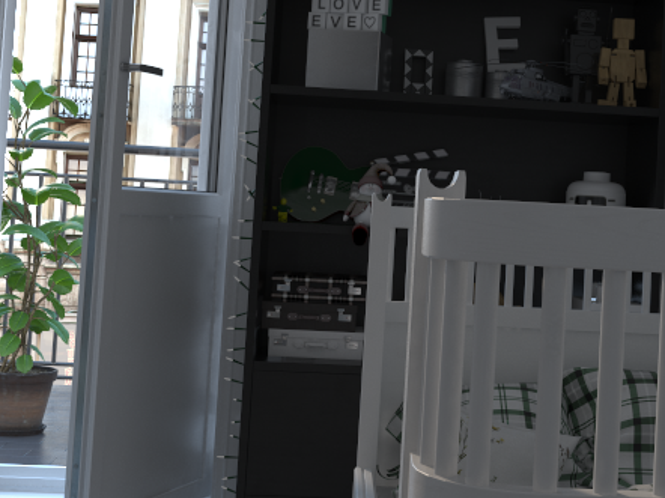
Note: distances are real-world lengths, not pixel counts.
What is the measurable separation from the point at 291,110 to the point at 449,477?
2621mm

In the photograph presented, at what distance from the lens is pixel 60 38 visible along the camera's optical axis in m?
25.7

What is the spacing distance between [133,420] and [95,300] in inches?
12.5

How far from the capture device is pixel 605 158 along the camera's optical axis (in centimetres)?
327

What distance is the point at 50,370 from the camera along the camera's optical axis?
15.0 ft

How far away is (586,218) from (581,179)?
2.66m

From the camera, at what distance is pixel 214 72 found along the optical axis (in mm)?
3354

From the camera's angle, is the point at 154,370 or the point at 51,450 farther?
the point at 51,450

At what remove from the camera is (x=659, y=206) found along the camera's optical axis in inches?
116

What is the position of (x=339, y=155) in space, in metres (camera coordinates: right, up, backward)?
(0.02, 0.23, -3.28)

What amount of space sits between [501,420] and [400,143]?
1.49 meters

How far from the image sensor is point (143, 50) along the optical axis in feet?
9.88

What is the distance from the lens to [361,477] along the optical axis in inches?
73.6

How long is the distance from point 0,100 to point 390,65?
42.3 inches

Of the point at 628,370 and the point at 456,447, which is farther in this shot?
the point at 628,370

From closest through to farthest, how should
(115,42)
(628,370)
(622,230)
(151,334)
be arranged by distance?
(622,230) → (628,370) → (115,42) → (151,334)

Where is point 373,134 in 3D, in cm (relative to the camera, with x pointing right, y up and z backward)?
(10, 28, -328)

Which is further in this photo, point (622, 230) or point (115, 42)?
point (115, 42)

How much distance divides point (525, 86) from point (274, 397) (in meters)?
0.89

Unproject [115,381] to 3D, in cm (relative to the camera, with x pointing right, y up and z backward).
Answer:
(-47, -28, -299)

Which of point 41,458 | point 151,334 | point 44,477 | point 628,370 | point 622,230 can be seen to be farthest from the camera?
point 41,458

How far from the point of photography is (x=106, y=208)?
2908mm

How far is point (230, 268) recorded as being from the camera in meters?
3.32
